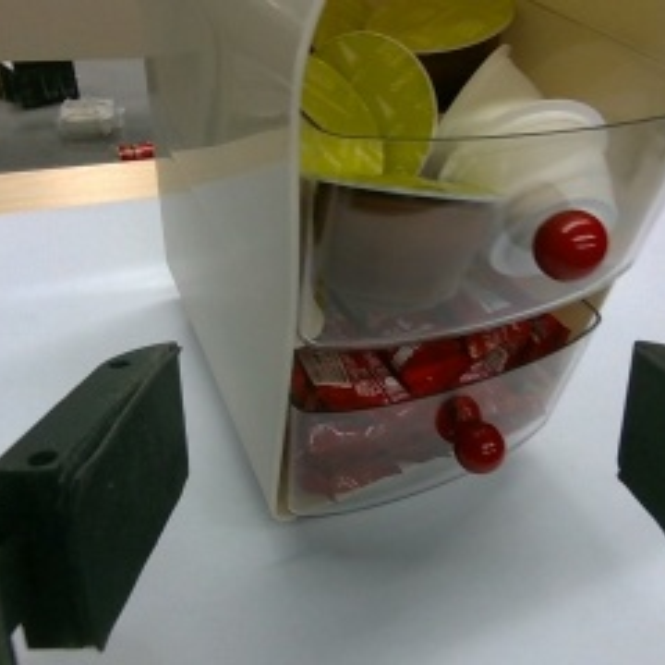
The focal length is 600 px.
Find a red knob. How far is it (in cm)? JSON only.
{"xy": [569, 245], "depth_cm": 13.9}
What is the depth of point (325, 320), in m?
0.156
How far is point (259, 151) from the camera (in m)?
0.136
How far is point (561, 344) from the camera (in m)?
0.211
